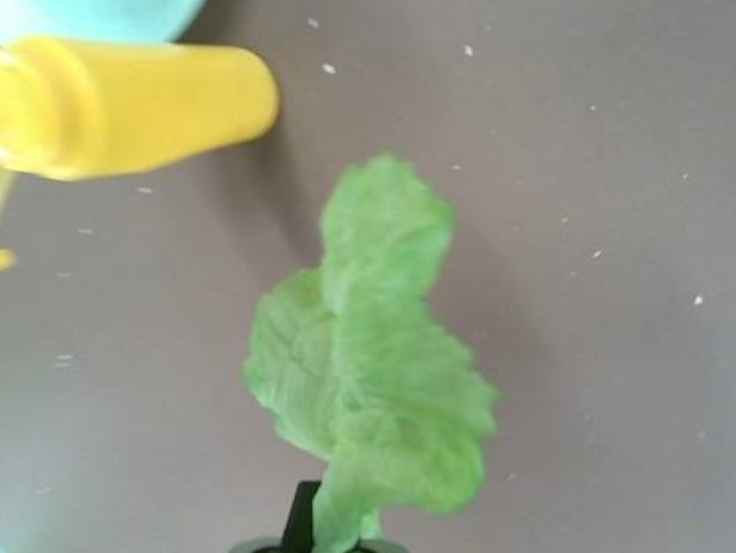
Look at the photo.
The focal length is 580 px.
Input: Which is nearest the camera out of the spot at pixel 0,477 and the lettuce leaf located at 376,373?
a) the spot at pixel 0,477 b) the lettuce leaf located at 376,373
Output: b
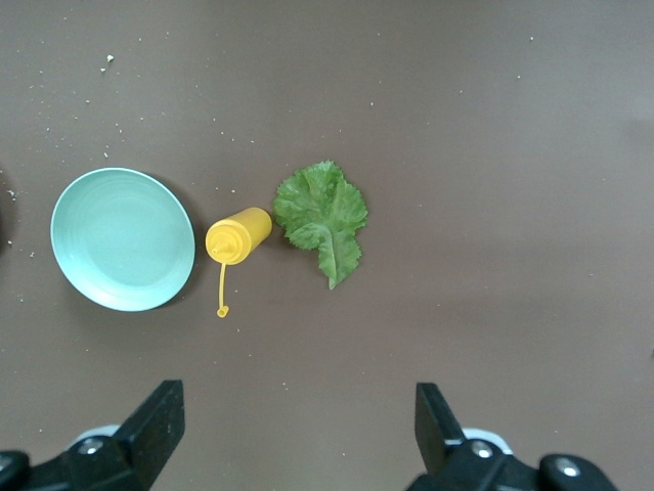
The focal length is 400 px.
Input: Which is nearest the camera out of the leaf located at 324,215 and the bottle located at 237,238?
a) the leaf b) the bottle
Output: b
